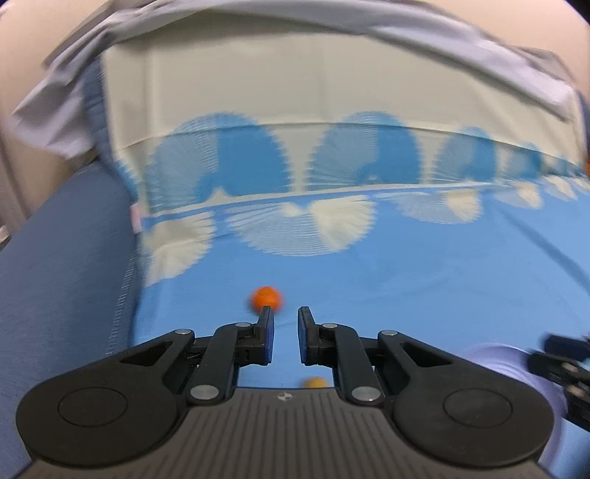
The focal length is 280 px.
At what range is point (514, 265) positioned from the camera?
0.37m

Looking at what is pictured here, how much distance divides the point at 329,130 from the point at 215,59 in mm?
247

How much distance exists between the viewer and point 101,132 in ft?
1.28

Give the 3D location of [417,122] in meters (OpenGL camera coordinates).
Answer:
(0.281, 0.268, -0.501)

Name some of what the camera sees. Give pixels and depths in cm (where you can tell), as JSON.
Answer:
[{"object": "small orange fruit", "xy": [266, 297], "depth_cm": 33.8}, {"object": "yellowish fruit", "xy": [315, 382]}]

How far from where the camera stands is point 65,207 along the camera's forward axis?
0.31 metres

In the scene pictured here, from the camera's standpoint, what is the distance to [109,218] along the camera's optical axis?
345 millimetres

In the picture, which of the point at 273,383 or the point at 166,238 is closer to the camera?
the point at 273,383

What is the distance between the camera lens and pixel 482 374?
56 mm

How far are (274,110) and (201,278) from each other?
0.31 meters

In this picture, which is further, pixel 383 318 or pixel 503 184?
pixel 503 184

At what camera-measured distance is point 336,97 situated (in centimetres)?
45.1

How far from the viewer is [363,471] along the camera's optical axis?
0.04 m

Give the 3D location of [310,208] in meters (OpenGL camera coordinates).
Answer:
(0.043, 0.073, -0.516)

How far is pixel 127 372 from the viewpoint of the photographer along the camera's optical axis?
6.1 cm

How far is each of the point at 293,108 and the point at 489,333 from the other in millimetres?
476

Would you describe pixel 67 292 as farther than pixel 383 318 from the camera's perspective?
No

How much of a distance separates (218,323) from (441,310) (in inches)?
11.87
